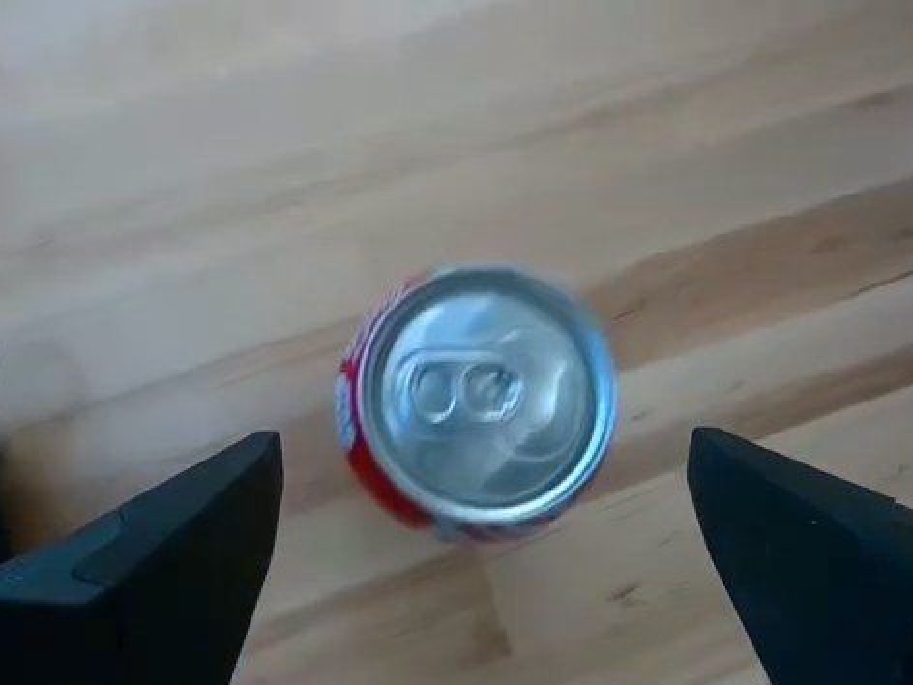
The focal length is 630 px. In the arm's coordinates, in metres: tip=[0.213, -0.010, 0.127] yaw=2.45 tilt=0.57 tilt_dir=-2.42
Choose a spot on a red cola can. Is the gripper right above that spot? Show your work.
Red cola can: at (474, 384)
Going straight down, the gripper lands at: (467, 467)
Offset right in the image ≈ 0.002 m
Offset up in the image ≈ 0.018 m
Image right, in the arm's axes = (cos(yaw), sin(yaw)) = (cos(2.45), sin(2.45)) = (-0.770, 0.638)
Image up, in the arm's axes = (-sin(yaw), cos(yaw)) = (-0.638, -0.770)
Move = offset right × image right + offset up × image up = 0.002 × (-0.770, 0.638) + 0.018 × (-0.638, -0.770) = (-0.013, -0.013) m
Goal = tip + move = (0.213, -0.010) + (-0.013, -0.013) = (0.200, -0.023) m
Length of the move = √((-0.013)² + (-0.013)²) = 0.018 m
Lined up (within 0.02 m)? 0.018 < 0.02, so yes
